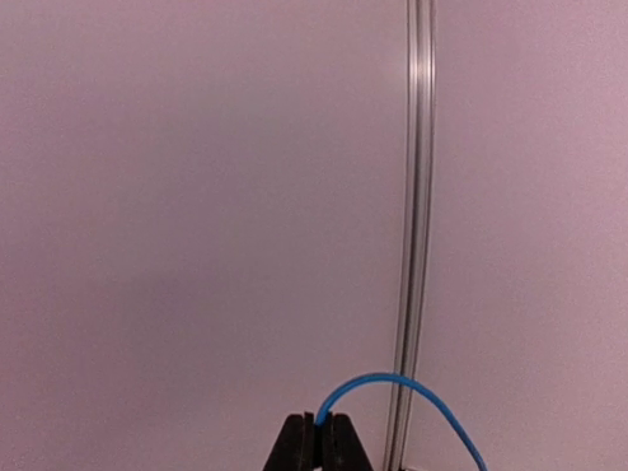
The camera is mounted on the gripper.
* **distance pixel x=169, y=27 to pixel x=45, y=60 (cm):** 8
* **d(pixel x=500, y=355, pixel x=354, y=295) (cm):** 31
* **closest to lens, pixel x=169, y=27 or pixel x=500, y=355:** pixel x=169, y=27
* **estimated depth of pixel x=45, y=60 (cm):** 16
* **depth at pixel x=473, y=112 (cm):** 54
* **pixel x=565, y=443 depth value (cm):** 60
